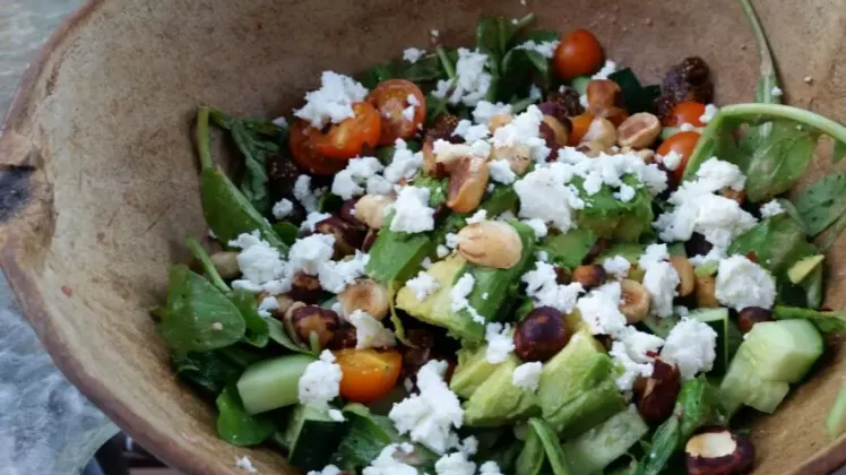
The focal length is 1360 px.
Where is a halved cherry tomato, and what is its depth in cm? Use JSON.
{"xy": [368, 372], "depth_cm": 41.8}
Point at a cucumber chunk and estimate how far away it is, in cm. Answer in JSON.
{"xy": [272, 382], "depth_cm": 41.0}
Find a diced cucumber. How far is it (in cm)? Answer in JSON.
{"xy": [604, 443], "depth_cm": 40.6}
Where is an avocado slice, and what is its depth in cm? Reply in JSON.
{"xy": [441, 301], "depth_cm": 42.0}
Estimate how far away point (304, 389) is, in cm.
40.9
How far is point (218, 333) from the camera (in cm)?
40.8
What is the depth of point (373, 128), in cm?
48.8
